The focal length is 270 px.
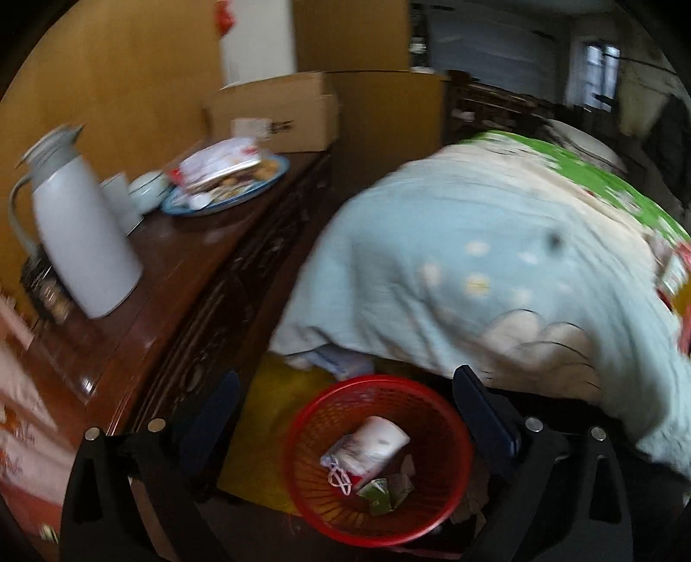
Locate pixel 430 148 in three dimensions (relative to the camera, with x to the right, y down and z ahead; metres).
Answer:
(0.303, -0.538, 0.841)

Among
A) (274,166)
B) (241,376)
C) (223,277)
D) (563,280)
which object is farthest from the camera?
(274,166)

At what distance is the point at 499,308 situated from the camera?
0.177 metres

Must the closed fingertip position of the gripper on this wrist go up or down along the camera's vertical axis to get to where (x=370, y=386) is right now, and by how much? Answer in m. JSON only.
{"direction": "down", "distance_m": 0.082}

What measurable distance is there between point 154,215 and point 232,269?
33.3 cm

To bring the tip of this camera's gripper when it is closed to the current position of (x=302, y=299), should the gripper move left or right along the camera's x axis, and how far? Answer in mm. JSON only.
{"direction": "left", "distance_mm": 46}

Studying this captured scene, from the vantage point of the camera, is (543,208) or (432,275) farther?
(543,208)

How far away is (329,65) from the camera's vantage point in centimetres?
68.0

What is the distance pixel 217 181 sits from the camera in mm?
501

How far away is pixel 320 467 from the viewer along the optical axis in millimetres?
327

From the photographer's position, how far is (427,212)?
231 mm

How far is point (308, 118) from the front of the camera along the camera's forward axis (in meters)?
0.648

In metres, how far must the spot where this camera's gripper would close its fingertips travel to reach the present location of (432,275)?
0.111

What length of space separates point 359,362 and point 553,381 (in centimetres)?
26.8

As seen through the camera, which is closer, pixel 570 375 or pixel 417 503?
pixel 570 375

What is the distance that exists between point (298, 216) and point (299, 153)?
0.232 metres

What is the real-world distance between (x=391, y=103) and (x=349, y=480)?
1041mm

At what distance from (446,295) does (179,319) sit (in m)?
0.320

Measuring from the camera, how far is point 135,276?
33.1 cm

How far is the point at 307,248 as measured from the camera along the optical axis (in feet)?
2.540

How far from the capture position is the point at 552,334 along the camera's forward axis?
15.2 cm

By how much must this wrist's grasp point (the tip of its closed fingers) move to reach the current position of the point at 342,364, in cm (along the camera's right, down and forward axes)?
(-0.8, 6.5, 24.1)

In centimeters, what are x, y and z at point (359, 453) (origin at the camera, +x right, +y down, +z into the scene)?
(1.5, 21.9, 32.0)

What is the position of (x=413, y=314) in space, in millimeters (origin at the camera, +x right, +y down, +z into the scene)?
(57, 17, 227)

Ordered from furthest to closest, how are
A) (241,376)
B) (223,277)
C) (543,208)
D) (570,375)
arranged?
(241,376)
(223,277)
(543,208)
(570,375)

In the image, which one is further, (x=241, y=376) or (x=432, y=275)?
(x=241, y=376)

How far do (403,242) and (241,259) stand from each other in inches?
13.01
